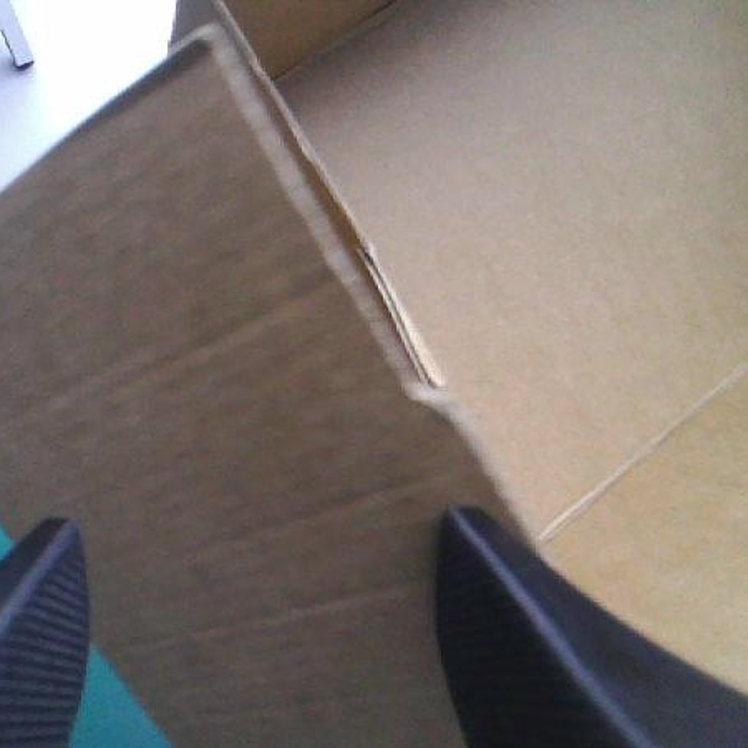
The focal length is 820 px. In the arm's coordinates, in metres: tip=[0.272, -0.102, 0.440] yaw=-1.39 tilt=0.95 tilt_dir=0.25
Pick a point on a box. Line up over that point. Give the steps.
Box: pixel (229, 382)
Spot straight below the gripper: (279, 613)
Gap right in the picture ~ -0.003 m
Gap up in the picture ~ 0.024 m
Picture right, in the arm's axes = (cos(yaw), sin(yaw)) = (cos(-1.39), sin(-1.39)) = (0.180, -0.984)
Picture up, in the arm's axes = (-sin(yaw), cos(yaw)) = (0.984, 0.180)
Move = gap right * picture right + gap up * picture up = -0.003 * (0.180, -0.984) + 0.024 * (0.984, 0.180) = (0.023, 0.007) m
Target = tip + move = (0.272, -0.102) + (0.023, 0.007) = (0.295, -0.095) m
Length of the move = sqrt(0.023**2 + 0.007**2) = 0.024 m
Lined up before moving (within 0.02 m)? 0.024 >= 0.02, so no
